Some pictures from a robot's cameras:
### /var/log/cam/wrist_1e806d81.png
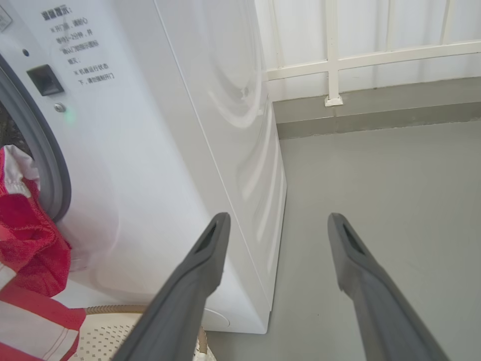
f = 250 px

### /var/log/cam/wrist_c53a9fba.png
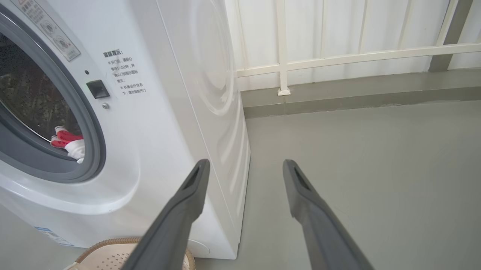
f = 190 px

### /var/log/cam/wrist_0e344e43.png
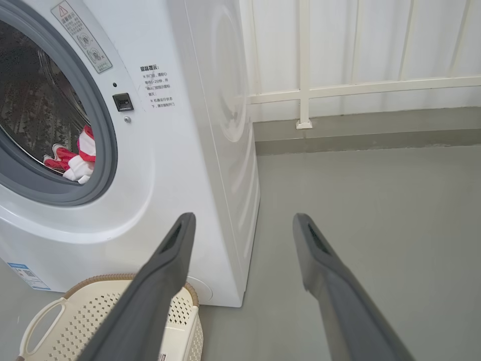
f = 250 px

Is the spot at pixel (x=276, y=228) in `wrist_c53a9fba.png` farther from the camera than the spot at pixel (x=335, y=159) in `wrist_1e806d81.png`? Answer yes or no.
no

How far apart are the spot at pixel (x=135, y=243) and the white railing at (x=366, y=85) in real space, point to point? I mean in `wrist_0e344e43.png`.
approx. 106.5 cm

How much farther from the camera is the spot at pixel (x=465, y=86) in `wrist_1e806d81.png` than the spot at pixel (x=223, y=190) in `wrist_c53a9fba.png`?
43.5 cm

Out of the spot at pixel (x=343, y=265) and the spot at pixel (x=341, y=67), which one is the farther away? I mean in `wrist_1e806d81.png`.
the spot at pixel (x=341, y=67)

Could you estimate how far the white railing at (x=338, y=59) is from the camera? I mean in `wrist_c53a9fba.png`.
approx. 95.0 cm

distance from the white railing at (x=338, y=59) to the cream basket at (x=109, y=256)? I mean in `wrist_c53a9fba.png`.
approx. 119.5 cm

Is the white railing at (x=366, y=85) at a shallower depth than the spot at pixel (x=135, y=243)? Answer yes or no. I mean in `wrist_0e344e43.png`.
no

